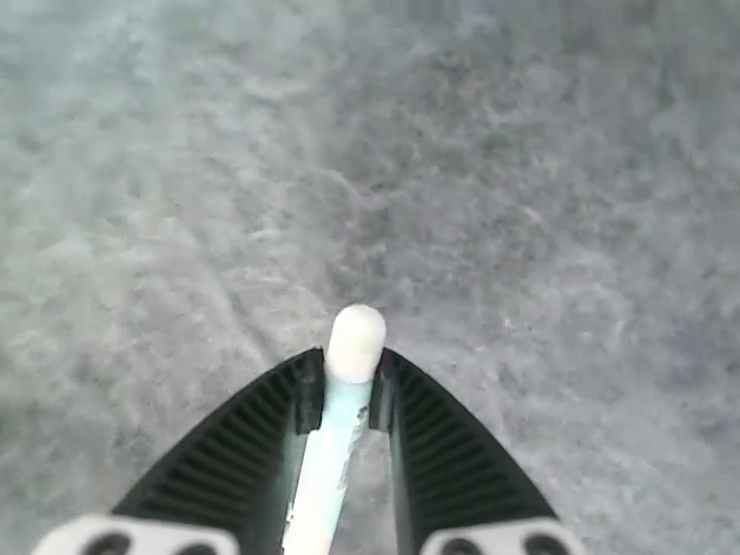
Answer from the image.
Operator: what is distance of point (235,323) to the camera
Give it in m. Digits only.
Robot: 0.154
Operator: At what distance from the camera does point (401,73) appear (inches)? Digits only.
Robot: 5.0
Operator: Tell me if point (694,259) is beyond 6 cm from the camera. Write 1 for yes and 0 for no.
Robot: 1
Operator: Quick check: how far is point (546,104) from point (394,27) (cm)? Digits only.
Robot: 3.9
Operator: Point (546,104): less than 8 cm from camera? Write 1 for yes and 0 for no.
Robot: 0
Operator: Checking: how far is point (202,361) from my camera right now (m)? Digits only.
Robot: 0.160
